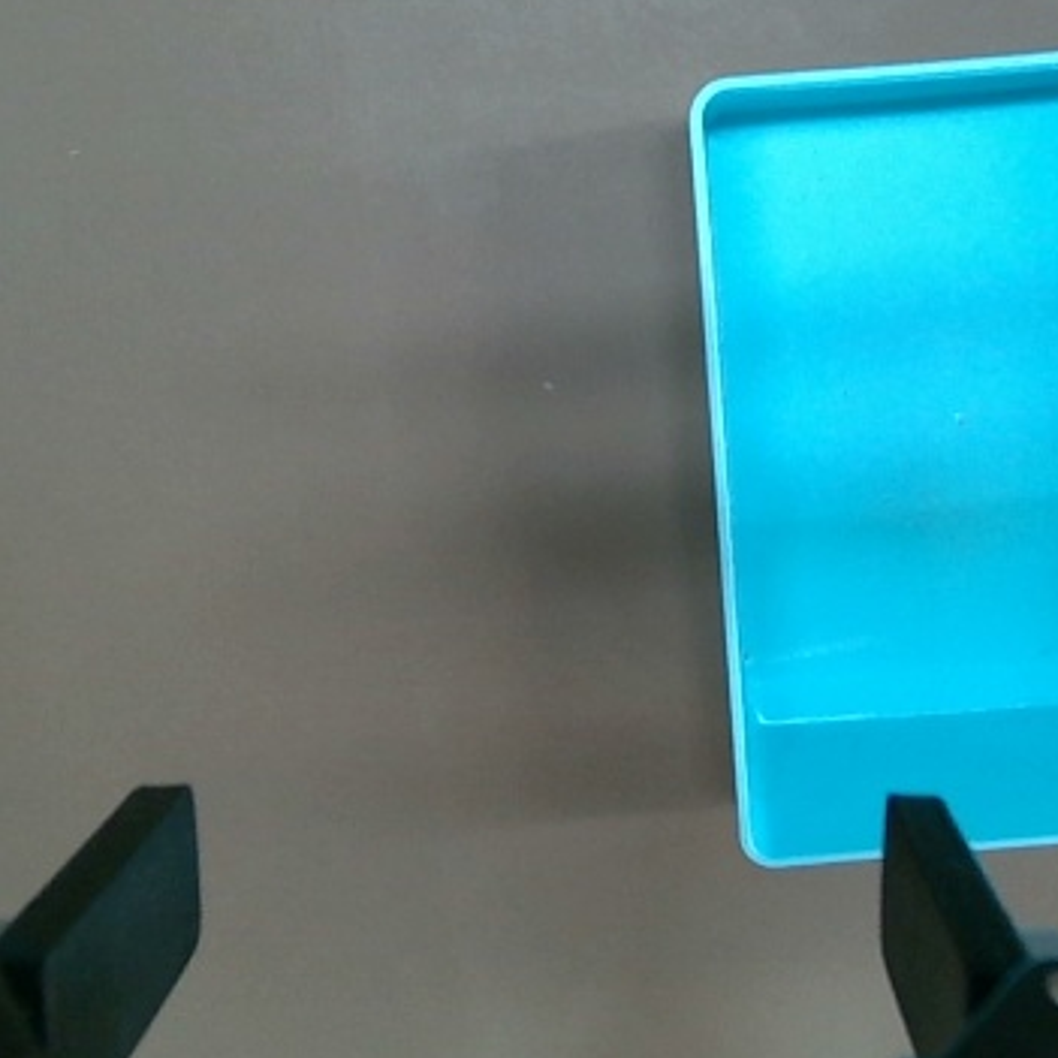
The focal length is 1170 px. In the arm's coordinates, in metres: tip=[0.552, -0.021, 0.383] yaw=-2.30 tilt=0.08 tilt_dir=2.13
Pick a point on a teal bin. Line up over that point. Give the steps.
Teal bin: at (1026, 296)
Going straight down, the gripper lands at: (613, 372)
Gap right in the picture ≈ 0.189 m
Gap up in the picture ≈ 0.033 m
Picture right, in the arm's axes = (cos(yaw), sin(yaw)) = (cos(-2.30), sin(-2.30)) = (-0.666, -0.746)
Picture up, in the arm's axes = (-sin(yaw), cos(yaw)) = (0.746, -0.666)
Move = gap right × picture right + gap up × picture up = 0.189 × (-0.666, -0.746) + 0.033 × (0.746, -0.666) = (-0.101, -0.163) m
Target = tip + move = (0.552, -0.021) + (-0.101, -0.163) = (0.451, -0.184) m
Length of the move = √((-0.101)² + (-0.163)²) = 0.192 m
Already lined up (within 0.02 m)? 0.192 ≥ 0.02, so no
